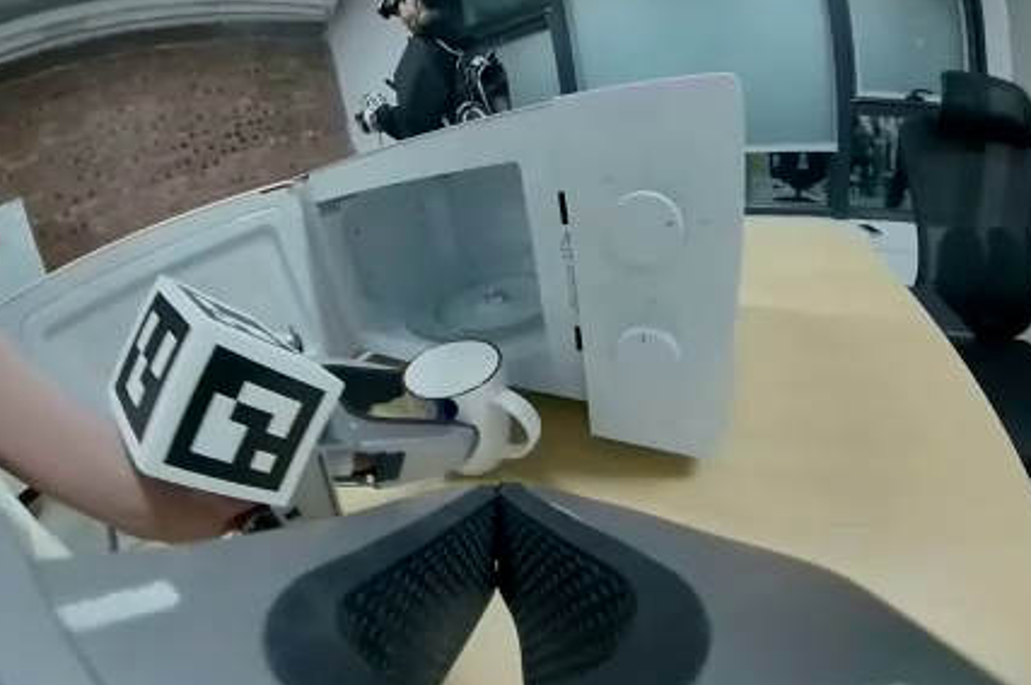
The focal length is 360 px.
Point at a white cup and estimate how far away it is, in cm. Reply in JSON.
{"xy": [462, 372], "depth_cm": 26.3}
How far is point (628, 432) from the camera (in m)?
0.25
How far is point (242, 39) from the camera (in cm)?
202.5
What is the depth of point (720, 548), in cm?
6.8
